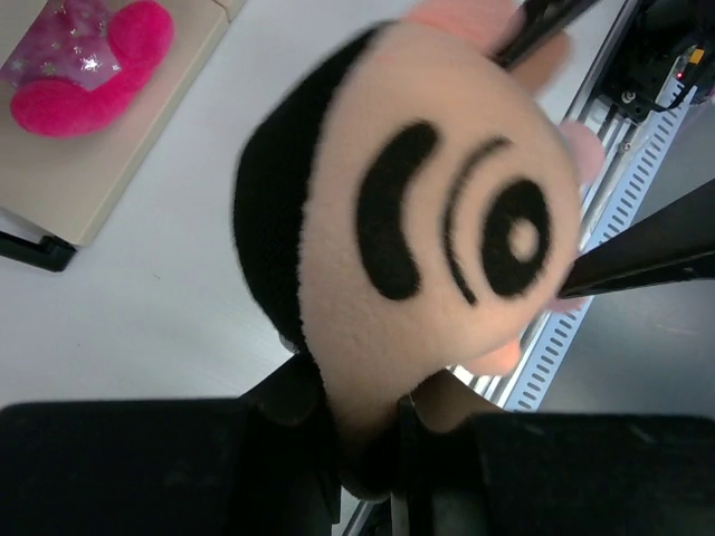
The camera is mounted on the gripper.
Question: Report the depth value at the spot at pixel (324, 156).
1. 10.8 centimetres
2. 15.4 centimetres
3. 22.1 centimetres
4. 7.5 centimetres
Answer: 4.

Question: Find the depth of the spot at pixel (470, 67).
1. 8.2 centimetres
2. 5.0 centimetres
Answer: 1.

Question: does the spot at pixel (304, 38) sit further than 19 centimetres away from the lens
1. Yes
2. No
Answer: 1.

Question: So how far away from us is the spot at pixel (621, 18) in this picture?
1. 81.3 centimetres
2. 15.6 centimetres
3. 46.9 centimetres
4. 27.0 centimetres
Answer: 3.

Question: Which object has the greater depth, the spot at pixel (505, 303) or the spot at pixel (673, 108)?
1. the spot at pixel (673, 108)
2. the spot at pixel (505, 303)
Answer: 1.

